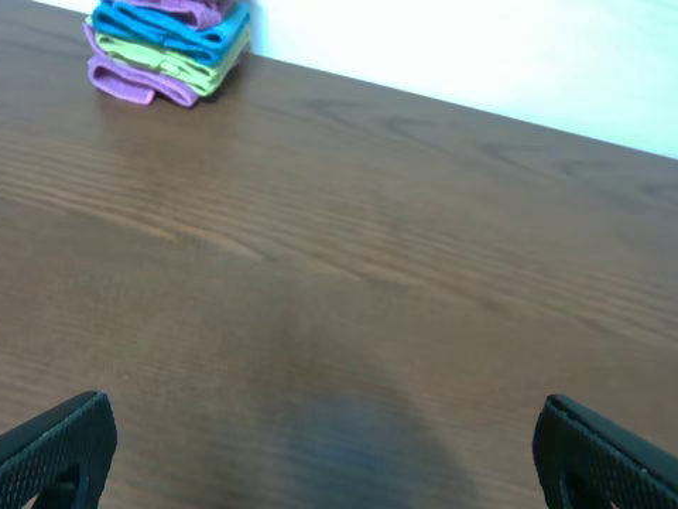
(1) Is the gap between the camera and the point at (187, 188) smaller than 70 centimetres? (yes/no)
Solution: Yes.
(2) Check whether the distance from the camera to the point at (668, 376) is below 80 centimetres. (yes/no)
Solution: Yes.
(3) What distance is the point at (445, 249) from the camera at? [centimetres]
Solution: 37.6 centimetres.
(4) distance from camera to the point at (367, 215)? [centimetres]
Solution: 38.6 centimetres.
(5) What depth would a depth sensor at the camera report for the point at (493, 475)? [centimetres]
Solution: 24.8 centimetres.
(6) Quick one: depth of the point at (610, 253)? [centimetres]
Solution: 42.6 centimetres.
(7) What distance separates the point at (610, 253) from the point at (471, 317)? [centimetres]
Solution: 18.9 centimetres.
